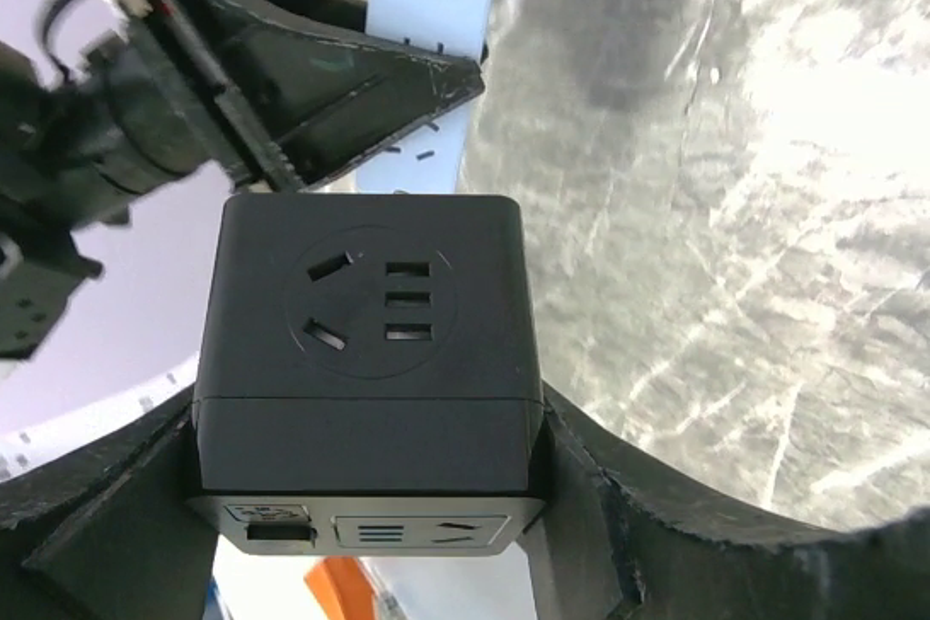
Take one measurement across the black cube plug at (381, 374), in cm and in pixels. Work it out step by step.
Physical size: about 5.7 cm
Edge pixels: (198, 374), (539, 374)
Size in the image = 539 - 198 = 341 px
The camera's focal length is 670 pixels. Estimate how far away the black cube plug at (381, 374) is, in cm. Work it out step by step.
Depth = focal length * physical size / size in the image = 670 * 5.7 / 341 = 11.2 cm
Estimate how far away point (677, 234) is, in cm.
29.5
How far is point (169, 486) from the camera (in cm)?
10.4
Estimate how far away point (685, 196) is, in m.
0.28
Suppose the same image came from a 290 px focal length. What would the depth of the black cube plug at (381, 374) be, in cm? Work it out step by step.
Depth = focal length * physical size / size in the image = 290 * 5.7 / 341 = 4.8 cm
